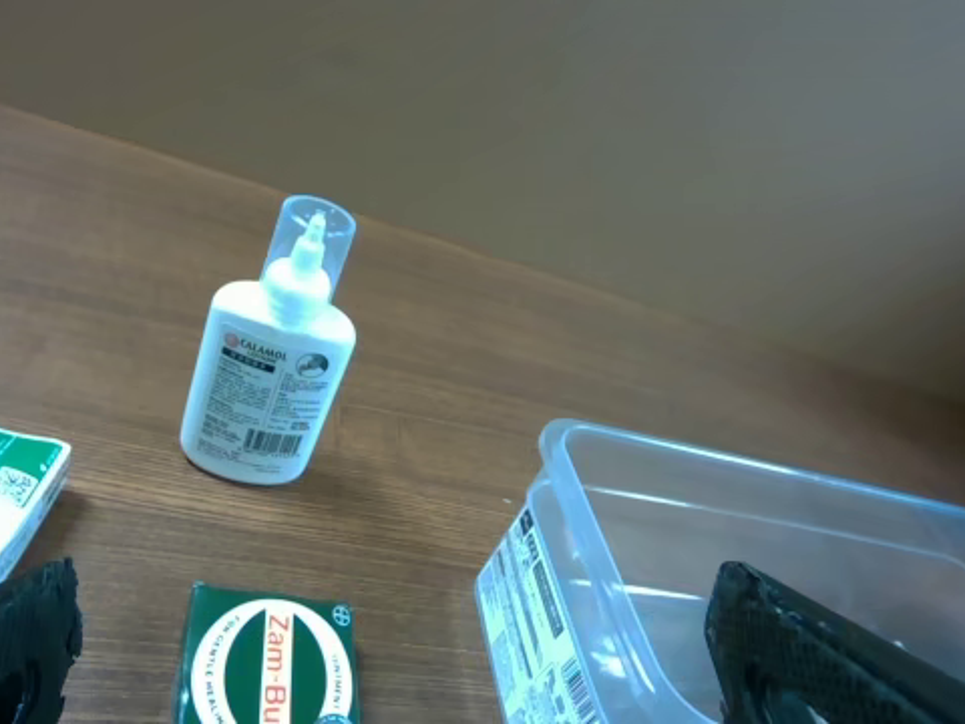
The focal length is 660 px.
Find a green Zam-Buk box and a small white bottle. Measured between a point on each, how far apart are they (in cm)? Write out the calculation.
Green Zam-Buk box: at (268, 654), depth: about 22.4 cm
Small white bottle: at (278, 344), depth: about 26.5 cm
Gap across the image: about 10.8 cm
Depth gap = 26.5 - 22.4 = 4.1 cm
Distance = sqrt(gap across the image^2 + depth gap^2) = sqrt(10.8^2 + 4.1^2) = 11.6 cm
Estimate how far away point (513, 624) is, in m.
0.273
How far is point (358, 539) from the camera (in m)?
0.314
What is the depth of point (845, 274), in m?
0.705
